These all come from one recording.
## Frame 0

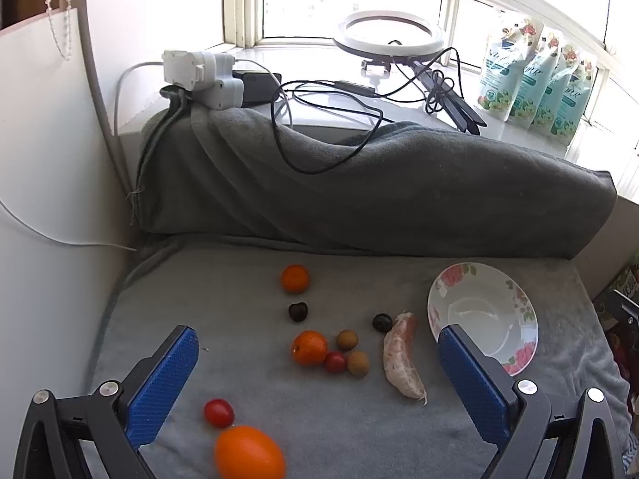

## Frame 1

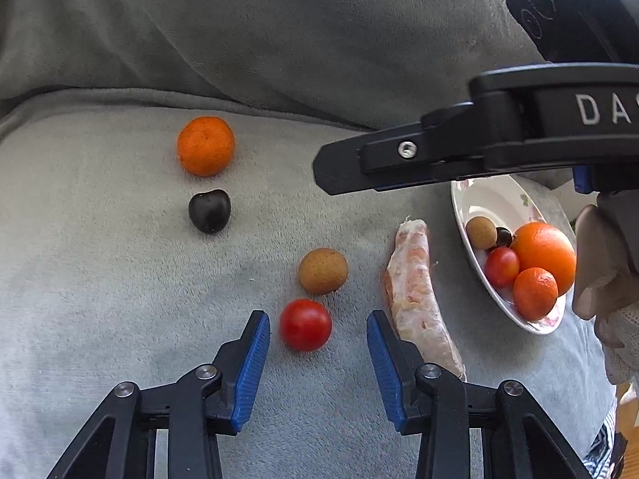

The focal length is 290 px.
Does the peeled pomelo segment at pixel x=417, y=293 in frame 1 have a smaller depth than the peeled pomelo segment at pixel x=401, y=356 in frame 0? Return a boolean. true
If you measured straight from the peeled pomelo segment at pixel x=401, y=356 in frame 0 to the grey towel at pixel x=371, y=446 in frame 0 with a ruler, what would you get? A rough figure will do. about 109 mm
